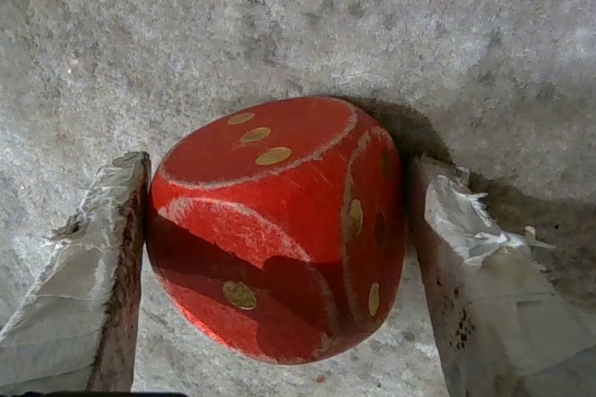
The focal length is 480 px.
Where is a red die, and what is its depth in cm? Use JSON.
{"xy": [274, 230], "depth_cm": 8.6}
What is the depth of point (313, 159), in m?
0.089
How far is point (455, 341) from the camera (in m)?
0.087
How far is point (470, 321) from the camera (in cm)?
7.9
